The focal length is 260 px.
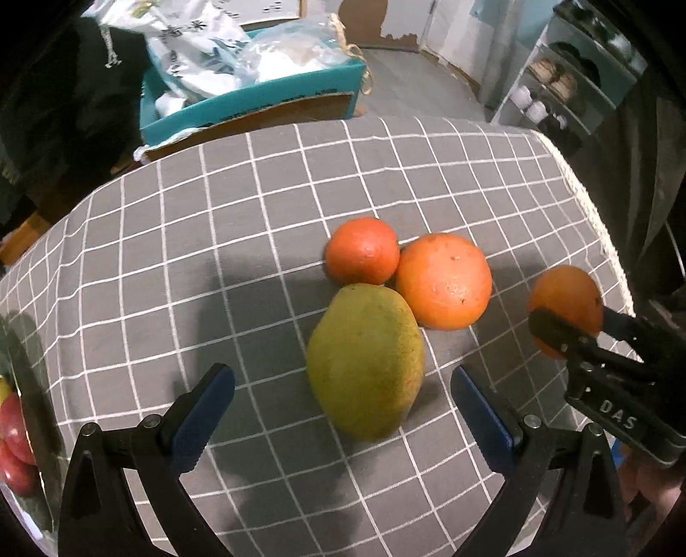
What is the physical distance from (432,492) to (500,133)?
363mm

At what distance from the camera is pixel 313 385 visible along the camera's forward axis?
12.5 cm

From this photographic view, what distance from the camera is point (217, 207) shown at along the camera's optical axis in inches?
6.99

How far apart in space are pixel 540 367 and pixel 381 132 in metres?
0.254

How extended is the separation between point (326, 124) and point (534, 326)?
0.223 meters

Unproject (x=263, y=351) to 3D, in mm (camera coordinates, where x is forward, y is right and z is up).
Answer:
(158, -49, -39)

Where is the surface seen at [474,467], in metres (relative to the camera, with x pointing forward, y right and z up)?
(0.140, 0.096, -0.129)

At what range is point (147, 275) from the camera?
153 millimetres

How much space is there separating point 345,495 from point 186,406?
12.2 centimetres

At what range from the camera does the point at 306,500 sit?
0.126 m

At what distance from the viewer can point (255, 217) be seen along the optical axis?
182 mm

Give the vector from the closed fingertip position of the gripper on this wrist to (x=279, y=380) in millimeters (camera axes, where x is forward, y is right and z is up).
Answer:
(23, -38, -22)

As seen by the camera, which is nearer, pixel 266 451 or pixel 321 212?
pixel 266 451

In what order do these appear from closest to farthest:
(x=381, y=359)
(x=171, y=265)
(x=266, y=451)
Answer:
(x=381, y=359) < (x=266, y=451) < (x=171, y=265)

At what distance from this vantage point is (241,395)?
0.146 meters

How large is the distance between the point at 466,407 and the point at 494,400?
0.64 inches

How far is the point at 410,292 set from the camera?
0.484ft

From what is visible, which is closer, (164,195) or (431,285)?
(431,285)

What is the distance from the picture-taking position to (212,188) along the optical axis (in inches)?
7.01

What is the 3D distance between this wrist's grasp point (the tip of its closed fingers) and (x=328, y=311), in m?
0.025

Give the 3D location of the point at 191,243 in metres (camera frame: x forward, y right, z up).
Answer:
(0.168, -0.109, 0.033)

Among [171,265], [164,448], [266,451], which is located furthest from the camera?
[171,265]

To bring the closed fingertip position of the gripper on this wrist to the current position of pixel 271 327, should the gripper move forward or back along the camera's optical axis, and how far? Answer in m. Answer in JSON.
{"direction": "forward", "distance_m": 0.033}

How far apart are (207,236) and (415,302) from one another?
0.149 m

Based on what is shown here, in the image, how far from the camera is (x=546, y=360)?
177 mm

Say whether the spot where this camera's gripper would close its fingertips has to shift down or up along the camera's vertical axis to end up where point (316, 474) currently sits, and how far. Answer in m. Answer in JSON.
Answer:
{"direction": "down", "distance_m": 0.081}
